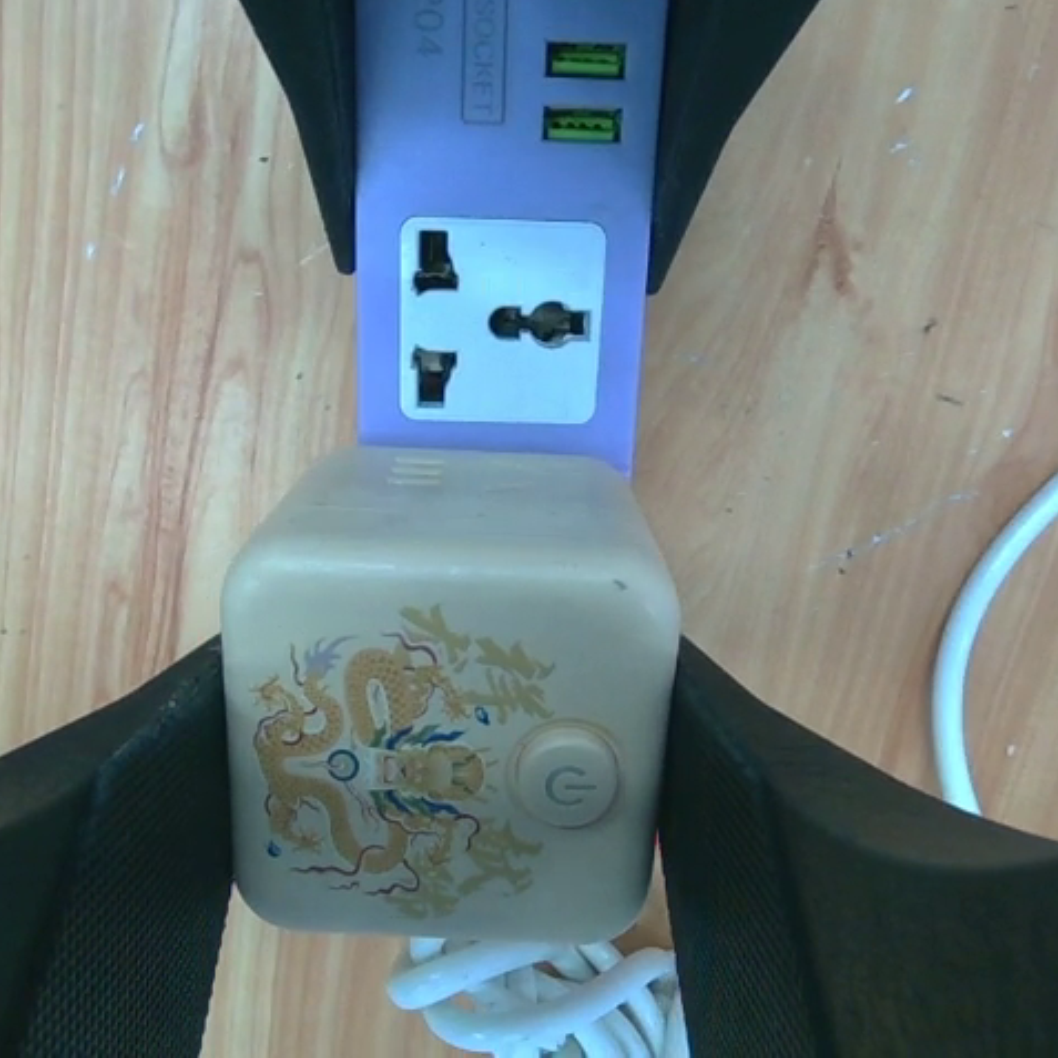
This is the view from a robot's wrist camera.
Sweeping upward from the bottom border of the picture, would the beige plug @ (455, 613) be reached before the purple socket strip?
yes

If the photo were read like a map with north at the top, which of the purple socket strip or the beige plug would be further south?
the beige plug

